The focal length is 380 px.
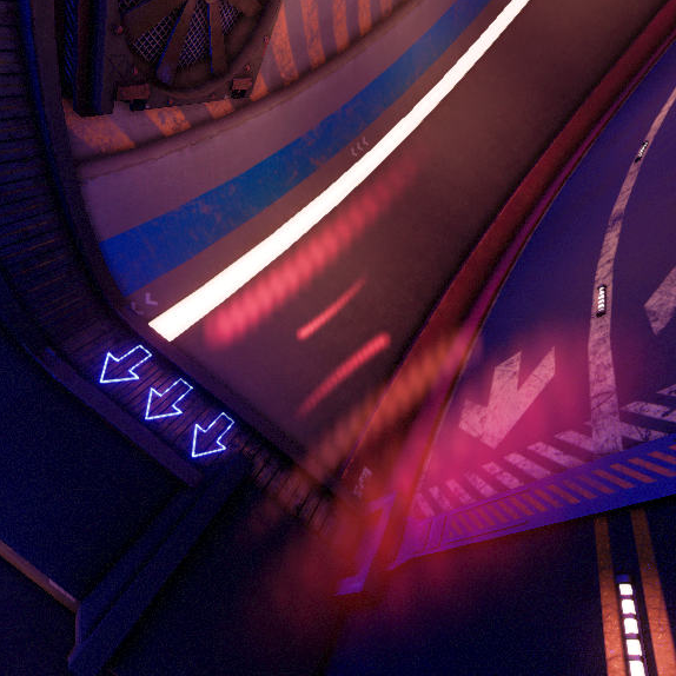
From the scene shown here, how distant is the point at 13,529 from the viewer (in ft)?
22.8

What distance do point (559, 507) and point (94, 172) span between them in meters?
11.8

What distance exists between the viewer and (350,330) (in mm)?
14634

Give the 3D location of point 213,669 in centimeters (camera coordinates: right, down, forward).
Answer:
(-228, 609, 693)

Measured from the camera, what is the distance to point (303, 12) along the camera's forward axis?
12858mm

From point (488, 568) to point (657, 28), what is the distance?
105ft

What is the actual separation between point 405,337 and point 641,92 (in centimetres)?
1751

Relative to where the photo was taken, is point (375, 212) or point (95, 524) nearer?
point (95, 524)

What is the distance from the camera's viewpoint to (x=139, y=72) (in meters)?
7.91

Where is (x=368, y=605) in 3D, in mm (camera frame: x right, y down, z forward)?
(631, 5642, 7958)

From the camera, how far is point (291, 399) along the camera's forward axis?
39.6 feet

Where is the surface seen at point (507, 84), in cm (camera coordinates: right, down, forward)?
(992, -1491, 2212)

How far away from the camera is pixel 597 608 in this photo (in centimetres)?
432

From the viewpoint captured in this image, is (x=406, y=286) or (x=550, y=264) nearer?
(x=550, y=264)

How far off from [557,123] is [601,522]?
981 inches

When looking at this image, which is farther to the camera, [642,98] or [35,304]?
[642,98]

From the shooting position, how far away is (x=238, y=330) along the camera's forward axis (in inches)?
492

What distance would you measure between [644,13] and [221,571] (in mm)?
35489

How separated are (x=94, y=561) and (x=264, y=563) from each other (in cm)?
331

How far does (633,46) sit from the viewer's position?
2225 centimetres

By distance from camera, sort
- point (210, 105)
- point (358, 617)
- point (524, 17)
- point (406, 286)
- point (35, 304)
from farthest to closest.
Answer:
point (524, 17) > point (406, 286) > point (210, 105) > point (35, 304) > point (358, 617)

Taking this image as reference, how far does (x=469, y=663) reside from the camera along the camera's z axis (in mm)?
5161

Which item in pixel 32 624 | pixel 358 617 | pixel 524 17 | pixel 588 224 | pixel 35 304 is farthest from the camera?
pixel 524 17
